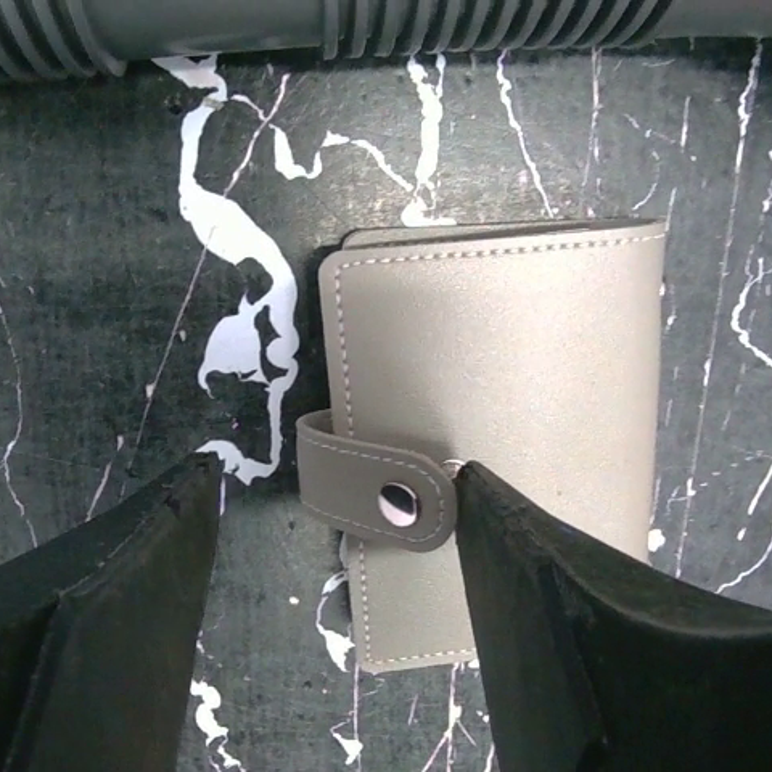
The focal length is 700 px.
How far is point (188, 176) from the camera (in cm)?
15.0
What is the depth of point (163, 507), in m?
0.110
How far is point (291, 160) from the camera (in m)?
0.152
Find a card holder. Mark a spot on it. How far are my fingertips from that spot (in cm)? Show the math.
Where the fingertips would meet: pixel (333, 475), depth ≈ 14.9 cm
Card holder: pixel (491, 320), depth ≈ 14.9 cm
Ahead = object depth − fingertip depth = 14.9 − 14.9 = 0.0 cm
Right of the fingertips ≈ 3.4 cm
Down from the fingertips ≈ -3.3 cm
Straight-line distance = √(ahead² + right² + down²) = √(0.0² + 3.4² + (-3.3)²) = 4.7 cm
